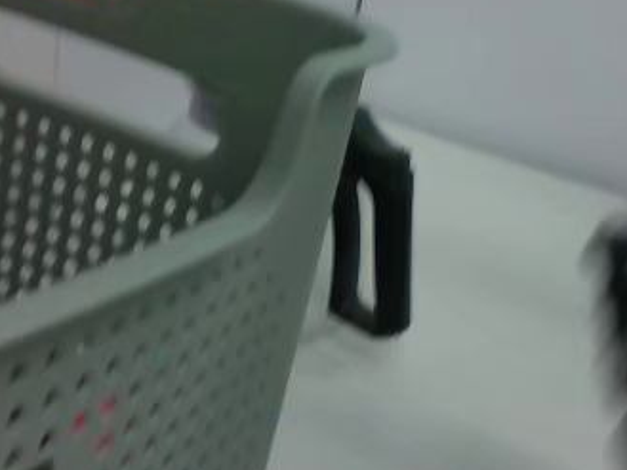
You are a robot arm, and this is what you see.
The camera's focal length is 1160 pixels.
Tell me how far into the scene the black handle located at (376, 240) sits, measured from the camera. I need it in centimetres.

52.3 centimetres

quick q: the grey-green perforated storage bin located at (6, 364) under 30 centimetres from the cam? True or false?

True

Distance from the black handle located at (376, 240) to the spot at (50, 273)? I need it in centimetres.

15.2 centimetres

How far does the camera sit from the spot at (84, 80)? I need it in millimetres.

651 millimetres

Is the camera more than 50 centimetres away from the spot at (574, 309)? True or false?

True

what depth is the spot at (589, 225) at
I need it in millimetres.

794 millimetres

